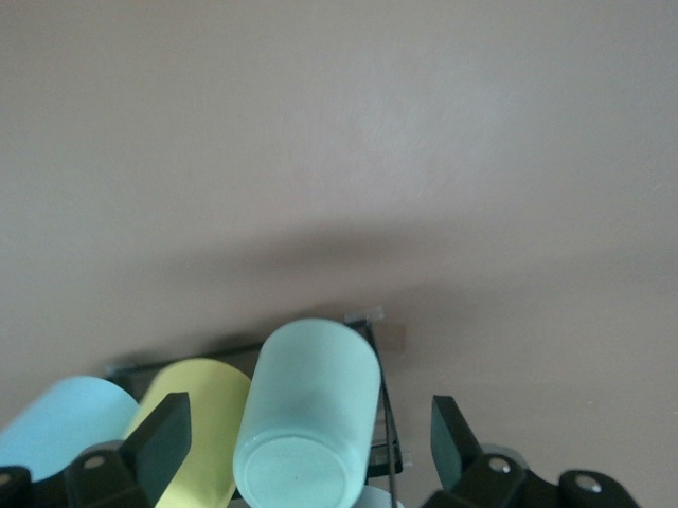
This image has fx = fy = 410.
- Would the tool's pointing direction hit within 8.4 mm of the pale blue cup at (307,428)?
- No
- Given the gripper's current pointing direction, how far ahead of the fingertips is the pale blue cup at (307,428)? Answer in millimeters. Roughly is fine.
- Around 17 mm
